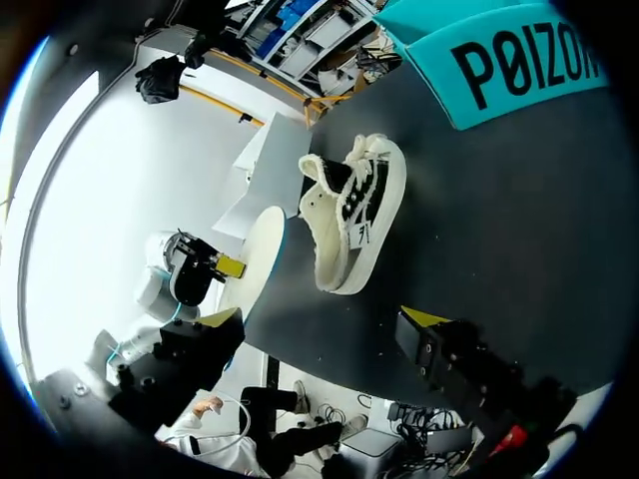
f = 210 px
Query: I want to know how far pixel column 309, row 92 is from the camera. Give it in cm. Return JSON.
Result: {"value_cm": 201.2}
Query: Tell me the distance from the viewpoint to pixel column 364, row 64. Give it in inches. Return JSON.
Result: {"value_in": 48.6}
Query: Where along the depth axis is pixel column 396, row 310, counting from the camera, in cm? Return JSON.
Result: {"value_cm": 24.8}
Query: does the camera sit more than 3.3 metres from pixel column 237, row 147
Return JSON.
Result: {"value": false}
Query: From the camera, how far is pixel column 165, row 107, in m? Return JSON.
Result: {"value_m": 1.191}
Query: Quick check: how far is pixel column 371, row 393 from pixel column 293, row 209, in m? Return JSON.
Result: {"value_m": 0.429}
